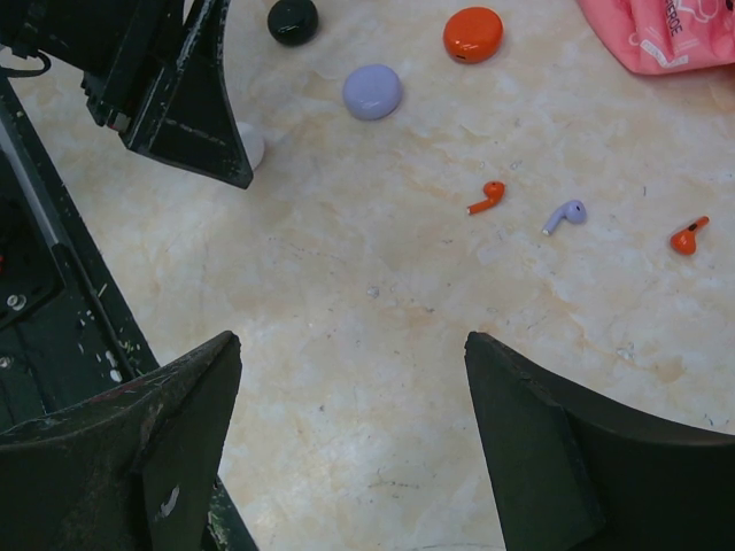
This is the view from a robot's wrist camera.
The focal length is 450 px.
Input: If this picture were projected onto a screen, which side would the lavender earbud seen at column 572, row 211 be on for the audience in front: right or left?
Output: right
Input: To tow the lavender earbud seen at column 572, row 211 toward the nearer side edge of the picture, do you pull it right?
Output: yes
